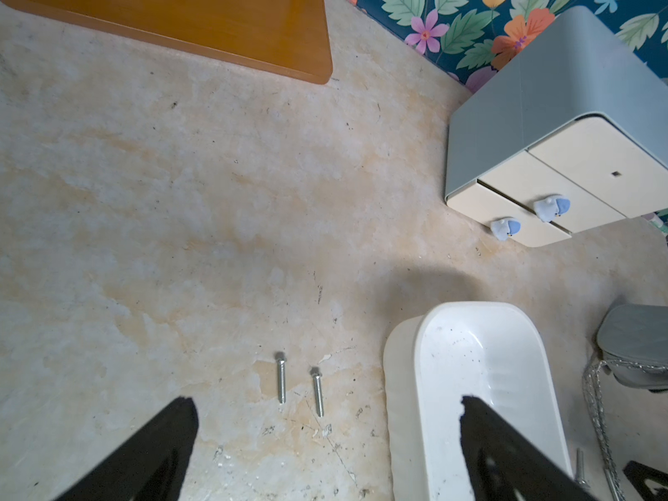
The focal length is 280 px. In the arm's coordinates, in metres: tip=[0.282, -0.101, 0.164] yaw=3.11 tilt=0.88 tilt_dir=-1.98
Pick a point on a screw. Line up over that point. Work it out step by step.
Screw: pixel (316, 373)
Going straight down, the gripper lands at: (258, 377)
Error right in the image ≈ 0.049 m
Error up in the image ≈ 0.003 m
Image right, in the arm's axes = (cos(yaw), sin(yaw)) = (cos(3.11), sin(3.11)) = (-1.000, 0.032)
Image up, in the arm's axes = (-sin(yaw), cos(yaw)) = (-0.032, -1.000)
Move = error right * image right + error up * image up = 0.049 * (-1.000, 0.032) + 0.003 * (-0.032, -1.000) = (-0.049, -0.001) m
Target = tip + move = (0.282, -0.101) + (-0.049, -0.001) = (0.233, -0.102) m
Length of the move = sqrt((-0.049)^2 + (-0.001)^2) = 0.049 m
Lined up before moving (within 0.02 m)? 0.049 >= 0.02, so no
